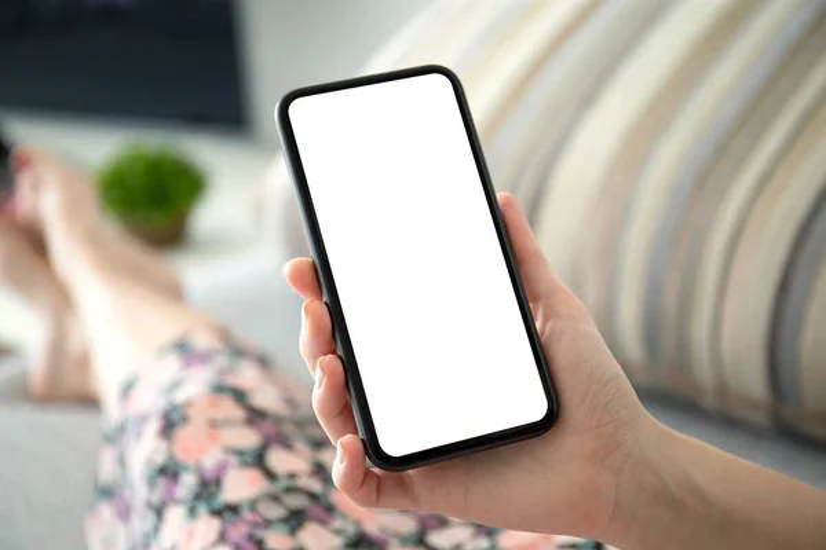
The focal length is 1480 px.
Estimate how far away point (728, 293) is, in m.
0.693
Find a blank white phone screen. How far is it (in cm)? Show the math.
Pixel: (417, 263)
Edge pixels: (362, 87), (470, 436)
Size in the image = sqrt((470 - 362)**2 + (436 - 87)**2) = 365 px
Real size ~ 13.8 cm
Depth = focal length * real size / size in the image = 1480 * 13.8 / 365 = 56.0 cm
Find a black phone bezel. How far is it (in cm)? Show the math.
Pixel: (336, 304)
Edge pixels: (342, 81), (466, 453)
Size in the image = sqrt((466 - 342)**2 + (453 - 81)**2) = 392 px
Real size ~ 14.3 cm
Depth = focal length * real size / size in the image = 1480 * 14.3 / 392 = 54.0 cm
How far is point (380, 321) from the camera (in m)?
0.552
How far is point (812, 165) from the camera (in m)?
0.667
